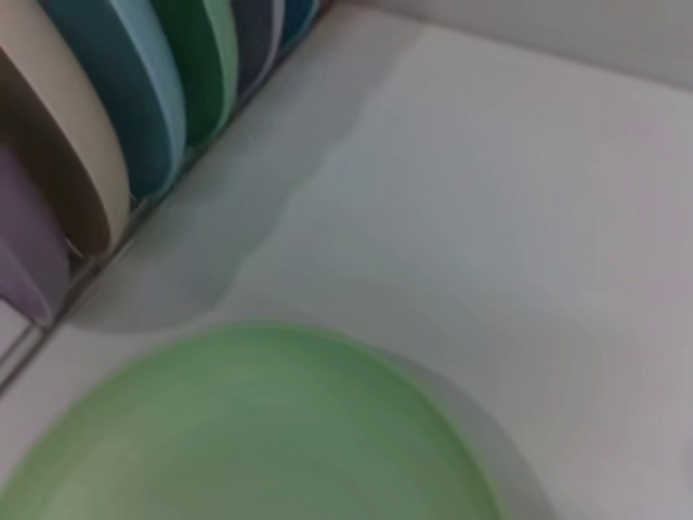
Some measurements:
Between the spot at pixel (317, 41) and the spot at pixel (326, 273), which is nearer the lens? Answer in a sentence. The spot at pixel (326, 273) sits closer.
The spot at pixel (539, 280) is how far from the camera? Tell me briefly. Roughly 26.6cm from the viewpoint.
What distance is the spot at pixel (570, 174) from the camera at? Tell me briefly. Roughly 29.0cm.
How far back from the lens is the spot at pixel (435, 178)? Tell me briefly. About 30.2cm.
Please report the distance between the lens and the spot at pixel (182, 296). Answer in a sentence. I'd estimate 29.1cm.
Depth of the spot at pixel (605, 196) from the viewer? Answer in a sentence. I'd say 28.1cm.
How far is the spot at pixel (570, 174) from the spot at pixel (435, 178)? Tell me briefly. ~5.9cm
